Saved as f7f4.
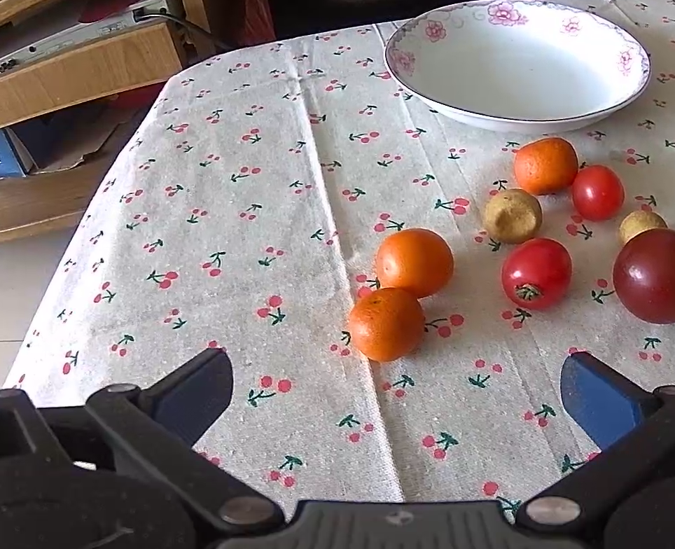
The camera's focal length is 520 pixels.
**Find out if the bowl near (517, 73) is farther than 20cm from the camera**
yes

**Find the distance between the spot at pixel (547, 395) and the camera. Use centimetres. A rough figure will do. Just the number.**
19

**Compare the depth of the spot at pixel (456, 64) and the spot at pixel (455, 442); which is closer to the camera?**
spot at pixel (455, 442)

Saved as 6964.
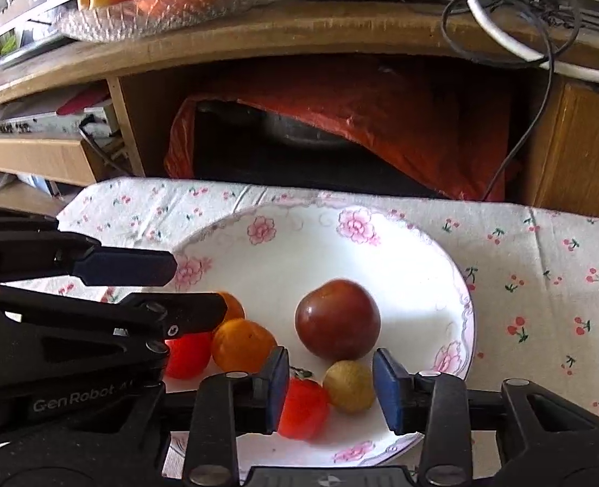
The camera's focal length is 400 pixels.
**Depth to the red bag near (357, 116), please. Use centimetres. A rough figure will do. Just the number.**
33

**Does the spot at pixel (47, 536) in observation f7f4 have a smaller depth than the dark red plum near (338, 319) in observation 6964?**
yes

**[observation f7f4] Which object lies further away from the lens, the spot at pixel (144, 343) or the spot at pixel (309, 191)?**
spot at pixel (309, 191)

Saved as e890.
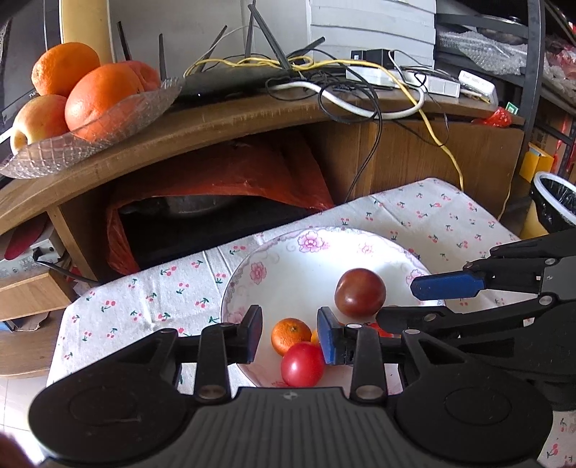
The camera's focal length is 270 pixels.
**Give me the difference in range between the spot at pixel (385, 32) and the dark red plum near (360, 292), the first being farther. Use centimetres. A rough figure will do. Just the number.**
28

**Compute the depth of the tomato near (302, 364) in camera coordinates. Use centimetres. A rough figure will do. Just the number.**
15

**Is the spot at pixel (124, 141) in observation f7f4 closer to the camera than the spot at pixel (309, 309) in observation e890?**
no

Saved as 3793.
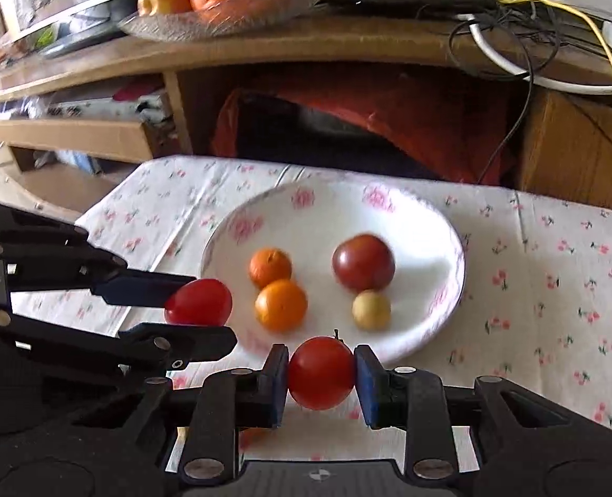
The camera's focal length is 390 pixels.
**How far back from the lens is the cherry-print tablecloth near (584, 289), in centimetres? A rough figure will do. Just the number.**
24

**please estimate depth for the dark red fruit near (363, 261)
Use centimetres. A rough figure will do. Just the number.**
24

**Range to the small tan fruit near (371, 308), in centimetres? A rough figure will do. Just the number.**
23

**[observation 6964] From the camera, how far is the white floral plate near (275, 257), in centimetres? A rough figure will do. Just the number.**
25

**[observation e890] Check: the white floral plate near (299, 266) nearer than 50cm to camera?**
yes

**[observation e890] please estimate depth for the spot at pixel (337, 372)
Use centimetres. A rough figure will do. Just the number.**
17

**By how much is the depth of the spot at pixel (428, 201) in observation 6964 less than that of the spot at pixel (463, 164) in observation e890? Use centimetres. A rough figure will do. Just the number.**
9

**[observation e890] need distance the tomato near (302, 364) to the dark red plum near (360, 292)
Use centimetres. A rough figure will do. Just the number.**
7

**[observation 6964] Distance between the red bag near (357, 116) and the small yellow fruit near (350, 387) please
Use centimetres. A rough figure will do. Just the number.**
24

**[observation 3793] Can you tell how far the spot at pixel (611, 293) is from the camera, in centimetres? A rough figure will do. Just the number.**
23

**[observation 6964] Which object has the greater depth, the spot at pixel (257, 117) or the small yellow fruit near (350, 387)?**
spot at pixel (257, 117)

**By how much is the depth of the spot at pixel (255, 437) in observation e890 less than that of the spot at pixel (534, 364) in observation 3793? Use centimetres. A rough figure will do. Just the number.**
17

